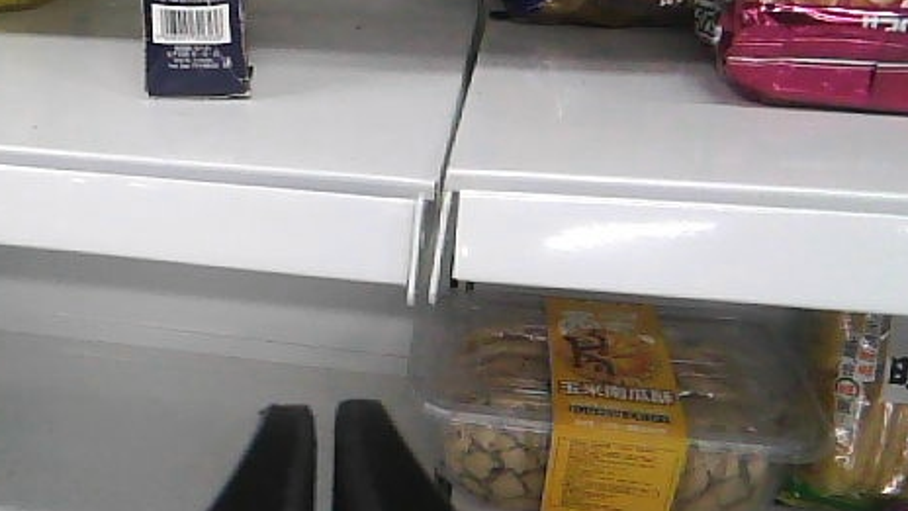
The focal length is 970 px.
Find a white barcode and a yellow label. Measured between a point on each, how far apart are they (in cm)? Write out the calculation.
White barcode: pixel (177, 24), depth ≈ 38.5 cm
Yellow label: pixel (621, 431), depth ≈ 54.3 cm
Difference across the image ≈ 29.8 cm
Depth difference = 54.3 - 38.5 = 15.8 cm
Distance = √(difference across the image² + depth difference²) = √(29.8² + 15.8²) = 33.7 cm
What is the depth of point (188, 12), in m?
0.382
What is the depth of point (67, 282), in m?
0.787
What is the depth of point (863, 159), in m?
0.311
